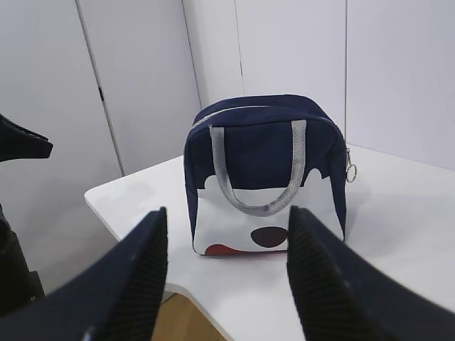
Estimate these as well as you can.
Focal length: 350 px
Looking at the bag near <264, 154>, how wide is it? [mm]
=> 240 mm
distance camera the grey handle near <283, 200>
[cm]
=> 44.6 cm
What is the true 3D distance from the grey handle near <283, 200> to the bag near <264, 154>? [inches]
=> 2.6 in
